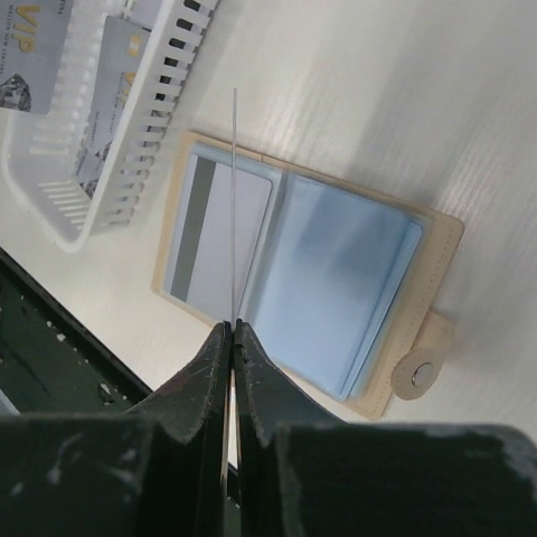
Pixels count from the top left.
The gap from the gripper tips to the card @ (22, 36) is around 22.6 centimeters.
